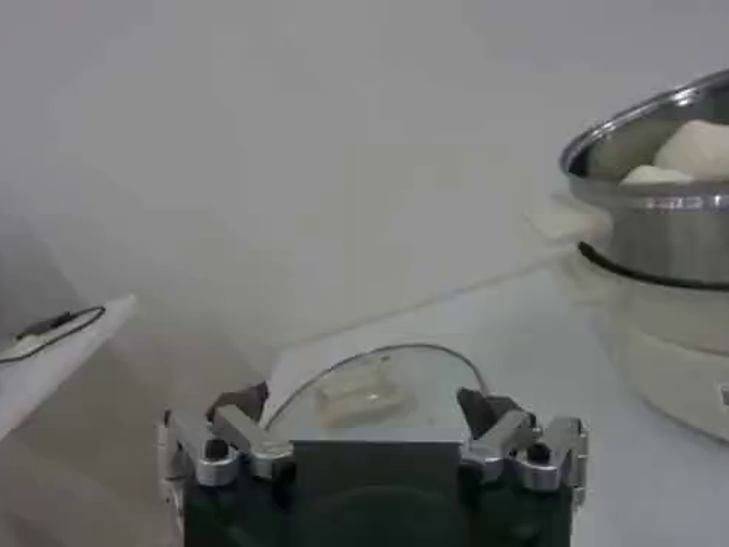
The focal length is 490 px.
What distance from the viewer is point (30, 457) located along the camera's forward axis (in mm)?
985

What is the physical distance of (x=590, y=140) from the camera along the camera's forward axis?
0.47 metres

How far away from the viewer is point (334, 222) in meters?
0.75

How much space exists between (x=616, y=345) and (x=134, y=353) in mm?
777

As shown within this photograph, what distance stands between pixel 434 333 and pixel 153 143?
50.4 centimetres

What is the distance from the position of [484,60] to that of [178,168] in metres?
0.47

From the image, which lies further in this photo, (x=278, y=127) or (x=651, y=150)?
(x=278, y=127)

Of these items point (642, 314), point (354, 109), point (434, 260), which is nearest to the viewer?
point (642, 314)

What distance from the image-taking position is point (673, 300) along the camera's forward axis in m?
0.34

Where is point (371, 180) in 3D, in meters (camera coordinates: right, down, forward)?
(0.010, -0.137, 0.724)

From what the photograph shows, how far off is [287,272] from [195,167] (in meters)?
0.22

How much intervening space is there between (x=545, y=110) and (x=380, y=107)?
0.22m

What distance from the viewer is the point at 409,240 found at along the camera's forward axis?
757mm

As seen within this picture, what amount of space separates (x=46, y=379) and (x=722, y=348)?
605mm

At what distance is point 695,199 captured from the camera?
29.0cm

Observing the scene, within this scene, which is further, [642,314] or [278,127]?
[278,127]

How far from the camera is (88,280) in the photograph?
820 mm

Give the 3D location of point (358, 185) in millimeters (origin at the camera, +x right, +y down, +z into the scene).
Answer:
(-10, -131, 728)

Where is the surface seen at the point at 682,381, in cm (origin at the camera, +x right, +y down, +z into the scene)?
(24.1, 8.2, 38.3)

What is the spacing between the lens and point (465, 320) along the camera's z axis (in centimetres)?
70.6

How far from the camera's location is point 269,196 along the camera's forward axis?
74.5cm

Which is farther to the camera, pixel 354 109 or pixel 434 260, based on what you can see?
pixel 434 260

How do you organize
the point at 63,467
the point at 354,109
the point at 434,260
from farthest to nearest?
the point at 63,467 → the point at 434,260 → the point at 354,109
